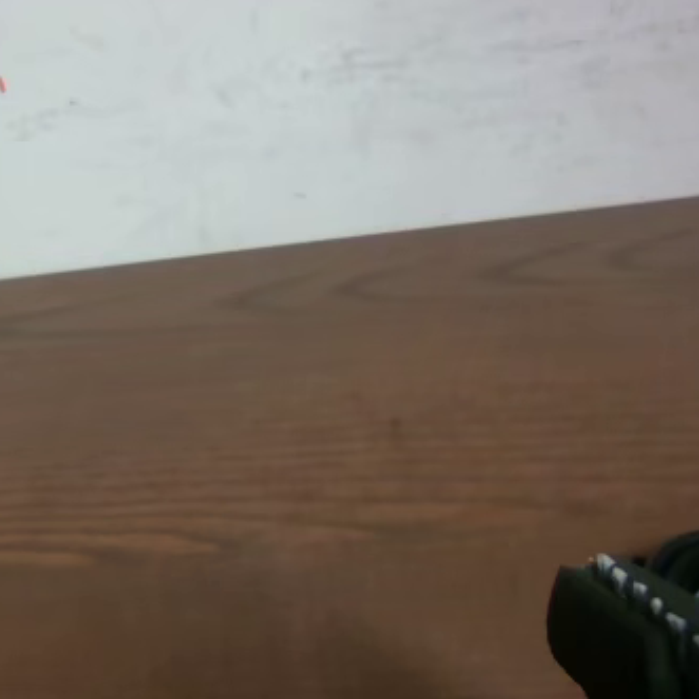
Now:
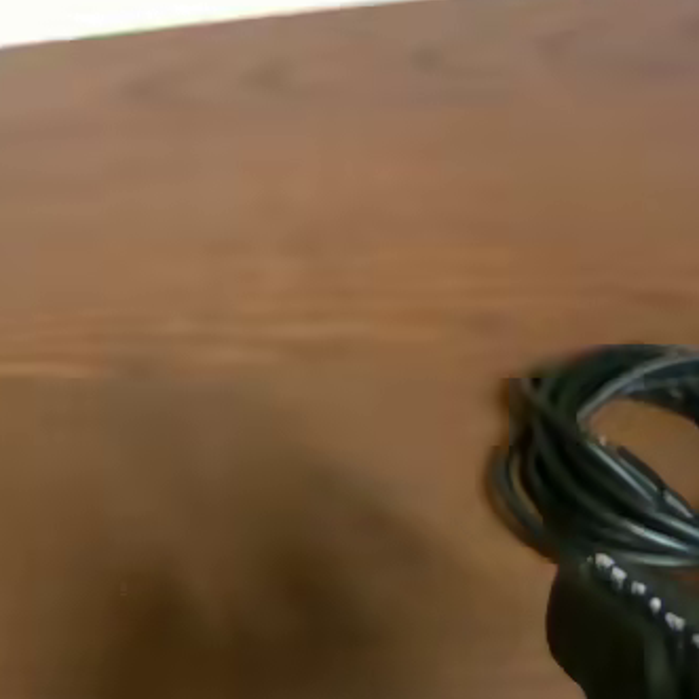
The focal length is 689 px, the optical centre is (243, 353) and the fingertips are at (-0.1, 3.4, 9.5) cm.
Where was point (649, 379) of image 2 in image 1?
out of view
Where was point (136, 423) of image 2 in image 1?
[224, 595]
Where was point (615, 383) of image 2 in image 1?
out of view
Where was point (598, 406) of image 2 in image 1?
out of view
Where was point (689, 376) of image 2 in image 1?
out of view
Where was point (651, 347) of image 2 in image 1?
out of view
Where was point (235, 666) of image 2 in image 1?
out of view
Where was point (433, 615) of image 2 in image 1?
out of view
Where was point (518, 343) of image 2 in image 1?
[617, 528]
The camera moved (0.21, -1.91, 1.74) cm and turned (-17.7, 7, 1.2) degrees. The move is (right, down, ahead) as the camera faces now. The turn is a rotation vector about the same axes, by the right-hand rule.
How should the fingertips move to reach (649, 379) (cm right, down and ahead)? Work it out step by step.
Same point in image 1: out of view, so can't triangulate
Estimated depth ≈ 26.8 cm
Right of the camera = (x - centre x) · depth / focal length = (649 - 243) · 26.8 / 689 = 15.8 cm
Down from the camera = (y - centre y) · depth / focal length = (379 - 353) · 26.8 / 689 = 1.0 cm
From the fingertips = (right, down, depth) - fingertips = (15.8, 1.0, 26.8) - (-0.1, 3.4, 9.5) = (15.9, -2.4, 17.3) cm
If I closed now, would that point be between the fingertips? no
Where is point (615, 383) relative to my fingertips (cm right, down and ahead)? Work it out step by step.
Same point in image 1: out of view, so can't triangulate
Estimated depth ≈ 26.8 cm
Right of the camera = (x - centre x) · depth / focal length = (615 - 243) · 26.8 / 689 = 14.5 cm
Down from the camera = (y - centre y) · depth / focal length = (383 - 353) · 26.8 / 689 = 1.2 cm
From the fingertips = (right, down, depth) - fingertips = (14.5, 1.2, 26.8) - (-0.1, 3.4, 9.5) = (14.6, -2.2, 17.3) cm
If I closed now, would that point be between the fingertips? no
